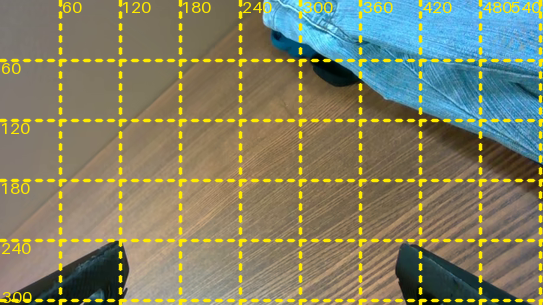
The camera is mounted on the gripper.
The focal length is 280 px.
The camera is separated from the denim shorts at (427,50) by 7 in.
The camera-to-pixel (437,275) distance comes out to 3 in.
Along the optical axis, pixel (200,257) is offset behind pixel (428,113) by 3 in.
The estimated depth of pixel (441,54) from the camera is 7 in.
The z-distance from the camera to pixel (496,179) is 7 in.
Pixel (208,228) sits 12 in from the camera.
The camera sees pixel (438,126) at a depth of 9 in.
